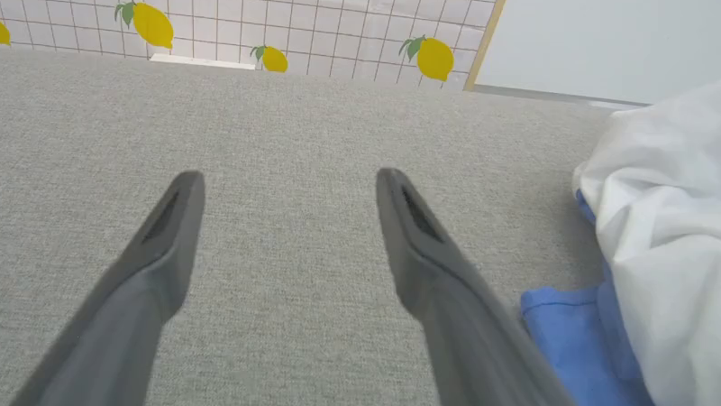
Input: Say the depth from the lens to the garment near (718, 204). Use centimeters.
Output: Approximately 23.4 cm
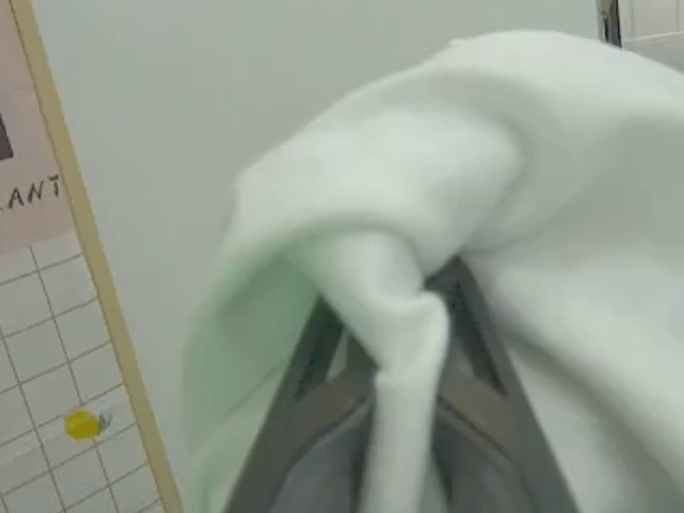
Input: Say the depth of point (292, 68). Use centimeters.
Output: Approximately 89.9 cm
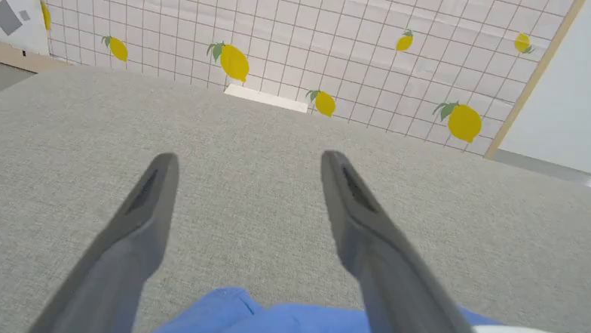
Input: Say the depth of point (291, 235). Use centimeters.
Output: Approximately 27.4 cm
